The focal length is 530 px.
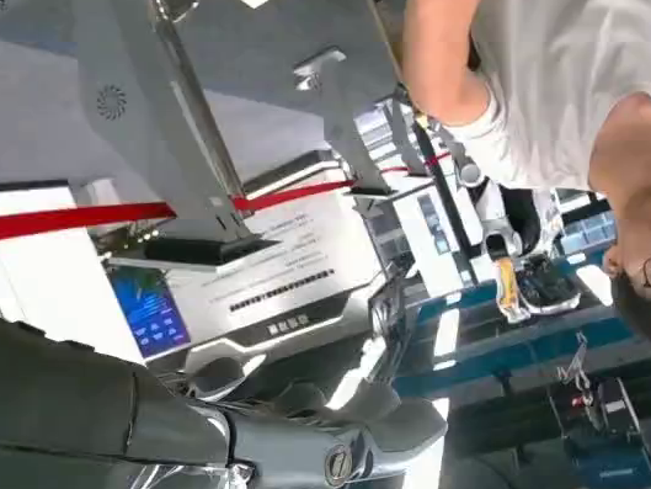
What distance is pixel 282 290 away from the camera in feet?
25.784

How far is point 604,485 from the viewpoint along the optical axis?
2064 millimetres

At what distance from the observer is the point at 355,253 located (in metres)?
7.686

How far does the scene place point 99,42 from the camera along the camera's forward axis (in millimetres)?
1423
